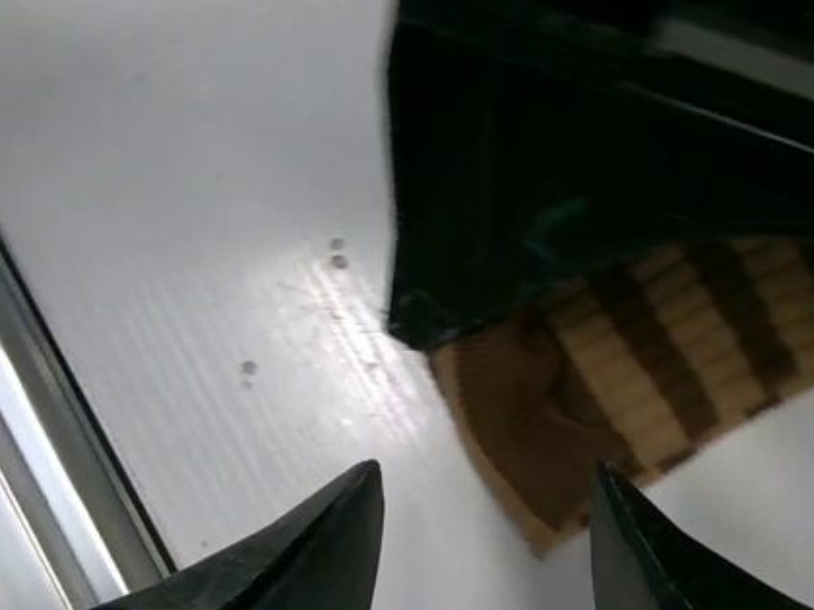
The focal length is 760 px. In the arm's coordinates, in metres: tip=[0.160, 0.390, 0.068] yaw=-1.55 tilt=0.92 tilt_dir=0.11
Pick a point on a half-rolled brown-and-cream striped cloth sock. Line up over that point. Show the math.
Half-rolled brown-and-cream striped cloth sock: at (656, 355)
Where the gripper would land: (501, 476)
Gap right in the image ~ 0.036 m
Gap up in the image ~ 0.029 m
Image right, in the arm's axes = (cos(yaw), sin(yaw)) = (cos(-1.55), sin(-1.55)) = (0.021, -1.000)
Image up, in the arm's axes = (-sin(yaw), cos(yaw)) = (1.000, 0.021)
Move = gap right * image right + gap up * image up = 0.036 * (0.021, -1.000) + 0.029 * (1.000, 0.021) = (0.030, -0.035) m
New position = tip + move = (0.160, 0.390) + (0.030, -0.035) = (0.190, 0.355) m
Distance to move = sqrt(0.030**2 + (-0.035)**2) = 0.046 m
Lined up to begin with (within 0.02 m)? 0.046 >= 0.02, so no
